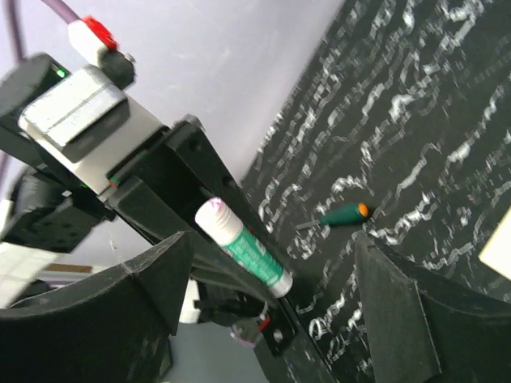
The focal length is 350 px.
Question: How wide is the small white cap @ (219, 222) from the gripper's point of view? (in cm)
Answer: About 2.7 centimetres.

